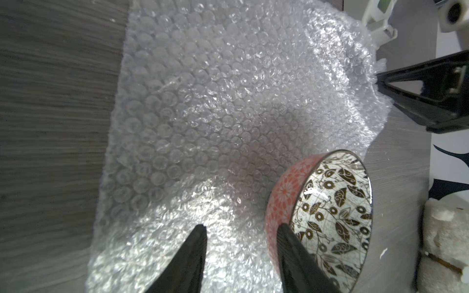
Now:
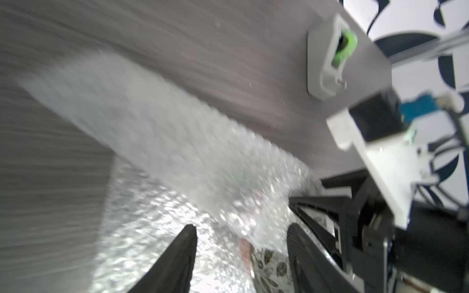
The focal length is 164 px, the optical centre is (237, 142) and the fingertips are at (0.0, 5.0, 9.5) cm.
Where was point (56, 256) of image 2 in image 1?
[39, 268]
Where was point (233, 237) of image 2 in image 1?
[257, 223]
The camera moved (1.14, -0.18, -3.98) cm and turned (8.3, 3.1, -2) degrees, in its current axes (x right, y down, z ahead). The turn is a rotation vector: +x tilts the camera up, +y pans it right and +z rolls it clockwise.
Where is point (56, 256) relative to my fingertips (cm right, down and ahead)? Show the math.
Same point in image 1: (39, 268)
Lens distortion: small
Without the rotation = (39, 268) rotated by (-8.3, -3.1, 2) degrees = (-22, 314)
Shift in x = -22 − 56 = -78 px
Pixels from centre = -22 − 237 = -259 px
Depth = (focal length × move right − pixels from centre × move ahead) / shift = (164 × 1.14 − (-259) × (-3.98)) / (-78) = (186.96 − 1030.82) / (-78) = -843.86 / (-78) = 10.8 cm
Right of the camera ≈ -12.0 cm
Down from the camera ≈ 7.1 cm
From the fingertips = (right, down, depth) − fingertips = (-12.0, 7.1, 10.8) − (0.0, 5.0, 9.5) = (-12.0, 2.1, 1.3) cm
Between the fingers? no
